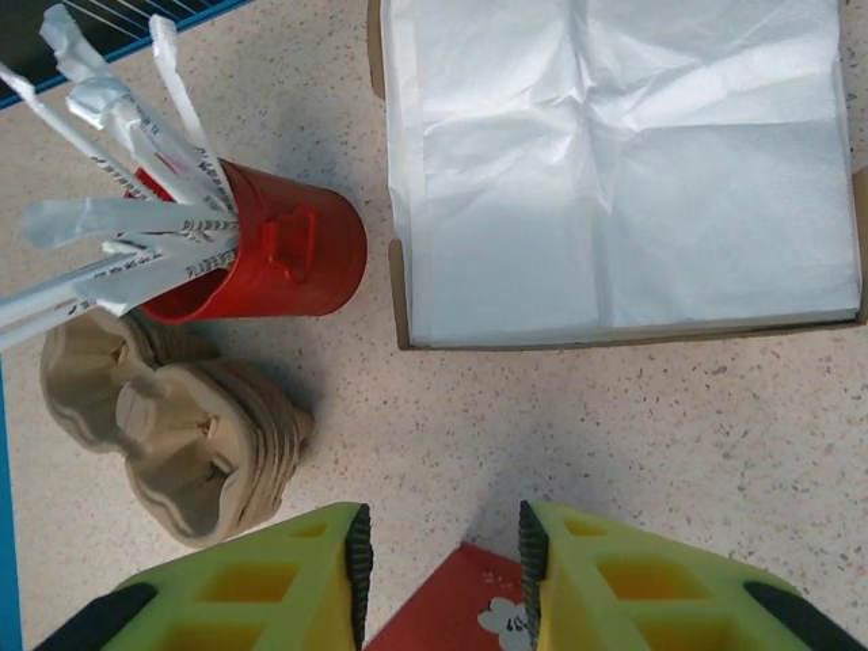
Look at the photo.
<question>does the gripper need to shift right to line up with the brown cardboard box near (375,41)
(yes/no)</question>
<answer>No</answer>
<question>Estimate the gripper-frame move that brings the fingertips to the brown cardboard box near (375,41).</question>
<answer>Left: 38mm, then up: 87mm, then forward: 275mm</answer>
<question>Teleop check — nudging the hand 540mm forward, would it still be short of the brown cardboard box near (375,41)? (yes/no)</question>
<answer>No</answer>
